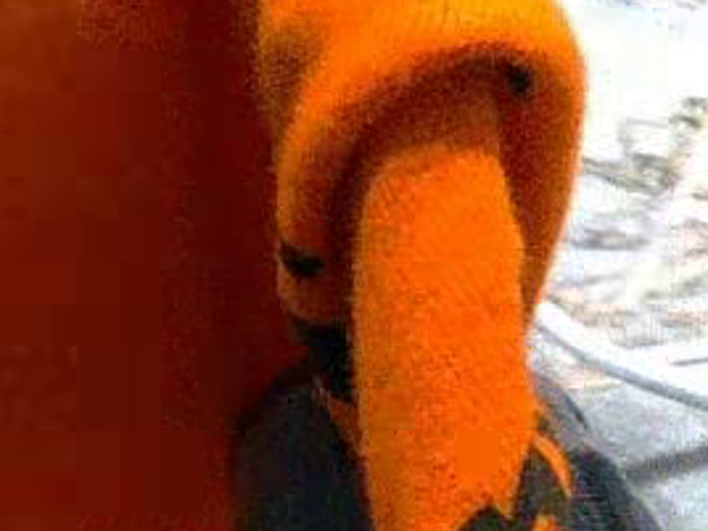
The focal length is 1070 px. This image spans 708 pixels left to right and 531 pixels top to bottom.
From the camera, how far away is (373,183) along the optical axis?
6.1 centimetres

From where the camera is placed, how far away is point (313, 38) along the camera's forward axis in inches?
2.56

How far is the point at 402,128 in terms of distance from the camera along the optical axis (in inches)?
2.39

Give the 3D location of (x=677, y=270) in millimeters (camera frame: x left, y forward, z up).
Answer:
(-327, 1090, -8)

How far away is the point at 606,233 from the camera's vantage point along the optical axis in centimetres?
107.0

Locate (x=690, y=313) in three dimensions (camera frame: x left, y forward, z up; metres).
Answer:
(-0.339, 1.081, -0.050)

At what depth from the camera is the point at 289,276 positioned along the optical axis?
68mm

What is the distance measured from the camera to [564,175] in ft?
0.224

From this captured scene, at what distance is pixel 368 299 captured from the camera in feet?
0.199

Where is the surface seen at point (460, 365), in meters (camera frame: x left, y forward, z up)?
(-0.006, 0.058, -0.006)

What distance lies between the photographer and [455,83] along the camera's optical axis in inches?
2.40

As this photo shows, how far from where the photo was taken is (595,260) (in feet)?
3.459
